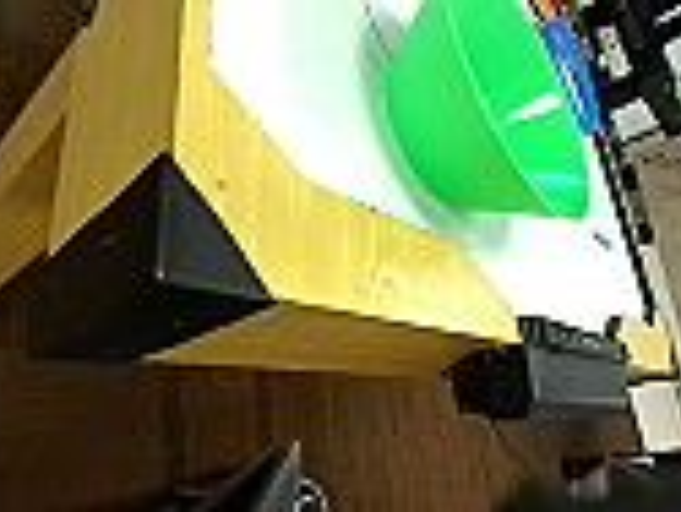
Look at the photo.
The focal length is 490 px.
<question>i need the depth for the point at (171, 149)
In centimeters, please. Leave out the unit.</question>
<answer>19.7</answer>
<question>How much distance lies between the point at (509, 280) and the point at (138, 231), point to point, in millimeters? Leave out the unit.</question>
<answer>314</answer>
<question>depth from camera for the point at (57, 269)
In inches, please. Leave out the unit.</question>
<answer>10.3</answer>
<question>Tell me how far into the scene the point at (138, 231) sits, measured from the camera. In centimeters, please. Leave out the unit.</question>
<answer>19.4</answer>
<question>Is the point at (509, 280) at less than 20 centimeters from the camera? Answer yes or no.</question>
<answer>No.</answer>
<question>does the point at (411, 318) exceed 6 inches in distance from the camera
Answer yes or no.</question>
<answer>Yes.</answer>
